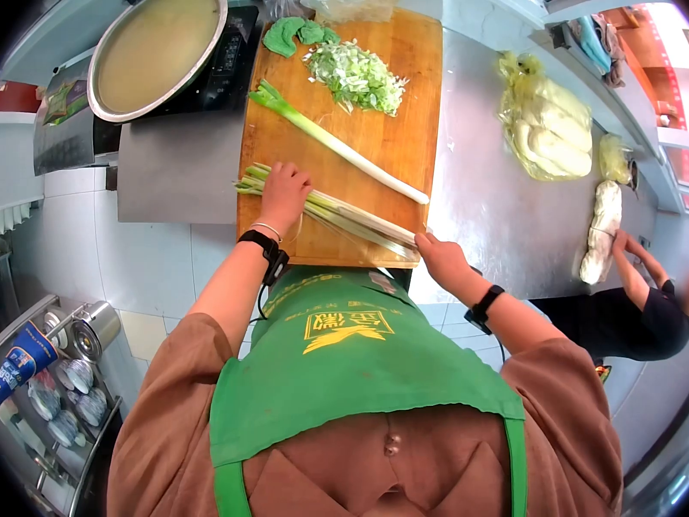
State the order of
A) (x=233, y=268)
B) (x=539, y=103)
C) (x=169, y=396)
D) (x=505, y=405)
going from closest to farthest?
(x=505, y=405) < (x=169, y=396) < (x=233, y=268) < (x=539, y=103)

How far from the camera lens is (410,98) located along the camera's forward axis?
1.686 ft

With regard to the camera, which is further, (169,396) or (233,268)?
(233,268)

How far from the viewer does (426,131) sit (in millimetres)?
543

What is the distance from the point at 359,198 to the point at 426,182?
16.4 cm

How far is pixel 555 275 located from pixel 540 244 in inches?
7.83

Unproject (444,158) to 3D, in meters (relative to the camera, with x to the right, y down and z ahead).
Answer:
(0.252, -0.254, 0.607)

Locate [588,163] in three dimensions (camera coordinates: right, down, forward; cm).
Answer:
(82.1, -32.7, 56.5)

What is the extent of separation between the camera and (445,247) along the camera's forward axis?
0.46 meters

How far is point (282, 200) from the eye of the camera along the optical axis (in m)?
0.45

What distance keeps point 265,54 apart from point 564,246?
113.3 cm

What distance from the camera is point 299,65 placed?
0.46 meters

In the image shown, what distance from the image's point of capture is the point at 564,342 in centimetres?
25.8

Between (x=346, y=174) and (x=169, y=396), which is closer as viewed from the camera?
(x=169, y=396)

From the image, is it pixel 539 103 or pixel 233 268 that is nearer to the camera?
pixel 233 268

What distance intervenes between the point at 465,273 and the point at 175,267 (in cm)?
143.3

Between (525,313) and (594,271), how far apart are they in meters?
0.91

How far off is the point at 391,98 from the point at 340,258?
14.92 inches

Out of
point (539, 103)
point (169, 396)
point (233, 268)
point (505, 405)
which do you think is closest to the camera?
point (505, 405)

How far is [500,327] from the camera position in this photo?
0.37m

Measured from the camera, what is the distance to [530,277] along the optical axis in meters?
0.76

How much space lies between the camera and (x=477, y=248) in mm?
682

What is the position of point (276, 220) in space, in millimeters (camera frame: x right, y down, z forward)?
(-116, -65, 442)
